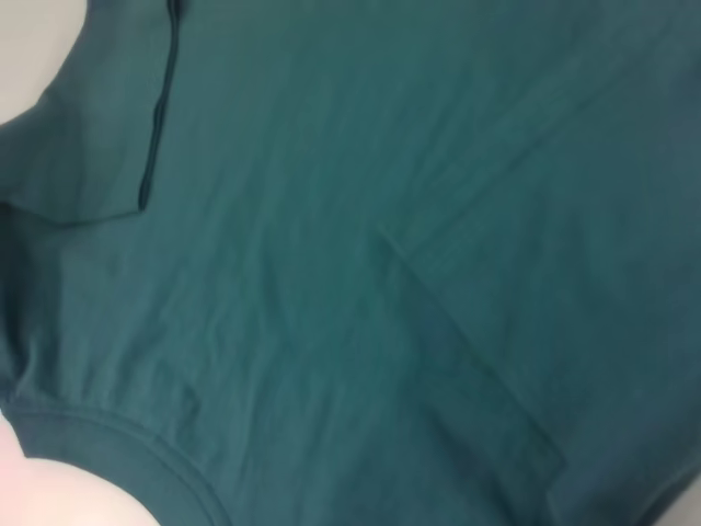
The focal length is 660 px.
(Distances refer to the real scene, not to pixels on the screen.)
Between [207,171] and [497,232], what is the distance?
17.5 cm

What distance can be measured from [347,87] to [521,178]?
0.360 feet

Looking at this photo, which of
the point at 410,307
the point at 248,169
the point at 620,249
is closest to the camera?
the point at 620,249

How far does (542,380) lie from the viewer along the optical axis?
0.22 metres

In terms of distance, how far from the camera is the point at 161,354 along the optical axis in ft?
1.06

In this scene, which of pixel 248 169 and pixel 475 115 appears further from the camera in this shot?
pixel 248 169

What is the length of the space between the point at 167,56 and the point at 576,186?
28.1 centimetres

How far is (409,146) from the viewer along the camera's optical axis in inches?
11.18

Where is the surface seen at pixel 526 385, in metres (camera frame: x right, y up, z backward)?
(0.056, -0.040, -0.220)

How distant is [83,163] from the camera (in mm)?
416

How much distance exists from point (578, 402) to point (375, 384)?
0.08 meters

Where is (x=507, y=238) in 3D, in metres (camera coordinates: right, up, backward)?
(0.055, 0.010, -0.242)

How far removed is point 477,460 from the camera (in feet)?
0.72

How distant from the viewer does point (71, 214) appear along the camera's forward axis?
40.4 centimetres

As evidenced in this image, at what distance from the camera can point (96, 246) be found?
0.38 metres

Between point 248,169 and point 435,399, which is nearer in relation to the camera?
point 435,399

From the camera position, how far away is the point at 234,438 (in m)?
0.28

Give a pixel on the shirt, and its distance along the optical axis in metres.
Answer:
[385,274], 0.267 metres
